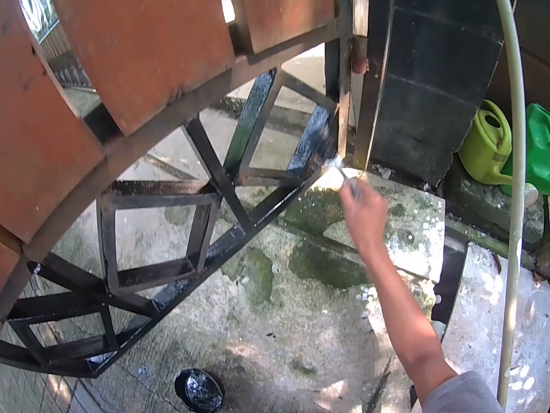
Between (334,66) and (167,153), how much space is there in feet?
2.241

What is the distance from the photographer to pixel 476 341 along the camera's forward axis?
1.571 feet

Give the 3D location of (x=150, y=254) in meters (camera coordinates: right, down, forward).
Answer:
(-0.414, 0.159, 0.760)

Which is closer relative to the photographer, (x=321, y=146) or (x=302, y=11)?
(x=302, y=11)

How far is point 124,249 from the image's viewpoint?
81.1cm

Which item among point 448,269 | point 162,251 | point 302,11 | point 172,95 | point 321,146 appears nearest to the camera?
point 172,95

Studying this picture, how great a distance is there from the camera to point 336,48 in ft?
1.166

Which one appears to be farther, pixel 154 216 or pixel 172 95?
pixel 154 216

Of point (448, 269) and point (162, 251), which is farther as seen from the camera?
point (448, 269)

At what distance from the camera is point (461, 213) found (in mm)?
657

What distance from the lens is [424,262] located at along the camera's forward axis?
1.713ft

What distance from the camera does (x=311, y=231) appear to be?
63.1 cm

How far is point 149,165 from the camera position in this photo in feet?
2.903

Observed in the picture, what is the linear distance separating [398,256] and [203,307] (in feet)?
1.740

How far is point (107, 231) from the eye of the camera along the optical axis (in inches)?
10.49

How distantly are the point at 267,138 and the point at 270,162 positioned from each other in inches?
3.38

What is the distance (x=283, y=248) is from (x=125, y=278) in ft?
1.247

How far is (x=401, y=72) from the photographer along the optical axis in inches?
16.04

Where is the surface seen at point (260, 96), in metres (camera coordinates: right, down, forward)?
(-0.021, -0.147, 0.323)

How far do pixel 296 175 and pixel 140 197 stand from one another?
0.327 meters

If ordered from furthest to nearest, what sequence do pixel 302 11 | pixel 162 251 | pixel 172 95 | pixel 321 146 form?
pixel 162 251
pixel 321 146
pixel 302 11
pixel 172 95

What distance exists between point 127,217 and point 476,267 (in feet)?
4.022

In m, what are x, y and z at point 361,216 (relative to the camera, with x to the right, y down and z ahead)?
(0.141, 0.018, 0.401)
